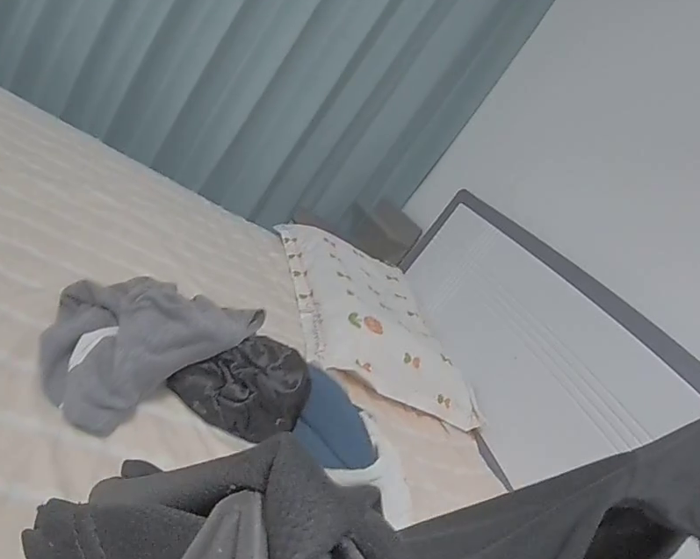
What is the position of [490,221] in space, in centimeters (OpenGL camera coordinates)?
(41.5, 16.8, -133.0)

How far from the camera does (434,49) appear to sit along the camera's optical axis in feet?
5.12

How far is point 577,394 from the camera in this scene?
880 millimetres

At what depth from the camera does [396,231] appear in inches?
64.87

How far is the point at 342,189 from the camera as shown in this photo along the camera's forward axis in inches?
70.41

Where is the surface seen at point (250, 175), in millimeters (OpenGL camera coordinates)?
(-354, 381, -1595)

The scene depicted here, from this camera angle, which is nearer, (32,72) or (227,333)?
(227,333)

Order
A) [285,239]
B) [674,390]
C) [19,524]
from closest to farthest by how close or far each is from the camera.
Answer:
[19,524] < [674,390] < [285,239]

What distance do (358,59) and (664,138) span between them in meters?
1.00

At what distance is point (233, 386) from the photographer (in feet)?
1.82

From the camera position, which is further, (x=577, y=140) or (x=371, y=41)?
(x=371, y=41)

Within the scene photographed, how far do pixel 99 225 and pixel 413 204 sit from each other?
1.27m

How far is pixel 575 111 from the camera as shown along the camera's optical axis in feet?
4.16

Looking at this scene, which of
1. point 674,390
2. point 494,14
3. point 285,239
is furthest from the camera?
point 494,14

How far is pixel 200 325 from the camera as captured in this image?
0.51 m

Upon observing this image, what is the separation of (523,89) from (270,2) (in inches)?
36.08

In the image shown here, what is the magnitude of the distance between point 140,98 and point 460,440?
1396 millimetres

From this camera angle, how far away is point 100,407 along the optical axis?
1.324 ft

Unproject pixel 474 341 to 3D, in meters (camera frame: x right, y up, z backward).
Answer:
(0.321, -0.158, -1.164)

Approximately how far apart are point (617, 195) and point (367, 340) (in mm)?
704

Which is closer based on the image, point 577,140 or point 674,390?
point 674,390

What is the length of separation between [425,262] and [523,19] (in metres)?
1.04

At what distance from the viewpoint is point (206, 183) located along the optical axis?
156.4cm
